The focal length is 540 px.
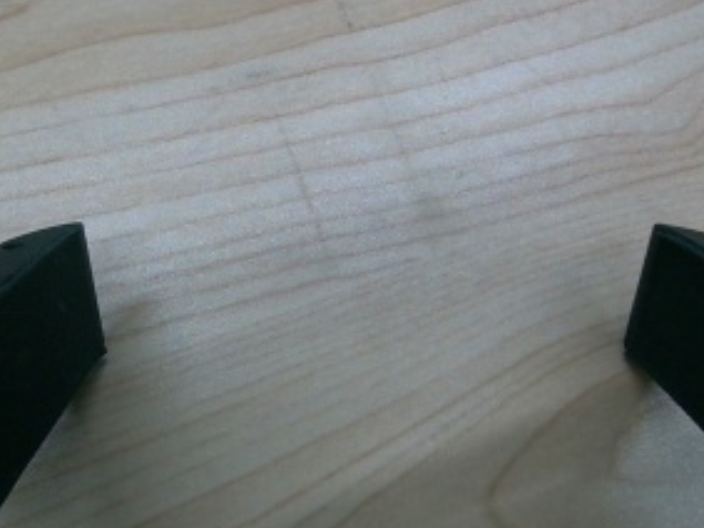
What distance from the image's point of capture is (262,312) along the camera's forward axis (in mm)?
97

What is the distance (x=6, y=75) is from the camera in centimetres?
11.2

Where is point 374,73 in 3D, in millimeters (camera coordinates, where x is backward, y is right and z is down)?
(-118, 5, -42)

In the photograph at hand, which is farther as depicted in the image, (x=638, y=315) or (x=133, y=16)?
(x=133, y=16)

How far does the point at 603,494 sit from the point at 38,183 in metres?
0.117

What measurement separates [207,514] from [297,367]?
2.7 centimetres

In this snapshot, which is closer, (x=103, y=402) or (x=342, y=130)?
(x=103, y=402)

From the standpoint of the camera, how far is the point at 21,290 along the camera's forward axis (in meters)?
0.064

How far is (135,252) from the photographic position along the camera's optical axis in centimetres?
10.0

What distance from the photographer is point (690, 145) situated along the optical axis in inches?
4.57

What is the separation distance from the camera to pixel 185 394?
9.1 centimetres

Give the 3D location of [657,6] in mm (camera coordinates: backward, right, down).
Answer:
(-130, 73, -61)

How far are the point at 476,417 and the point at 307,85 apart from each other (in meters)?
0.075

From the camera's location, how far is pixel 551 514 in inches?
3.48

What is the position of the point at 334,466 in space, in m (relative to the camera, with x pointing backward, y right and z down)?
(-0.089, -0.003, 0.033)

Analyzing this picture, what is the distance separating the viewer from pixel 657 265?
80 mm

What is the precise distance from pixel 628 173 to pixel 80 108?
0.114 m

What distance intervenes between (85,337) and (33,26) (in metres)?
0.083

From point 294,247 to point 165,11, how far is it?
6.6 cm

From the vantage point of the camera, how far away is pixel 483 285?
0.334ft
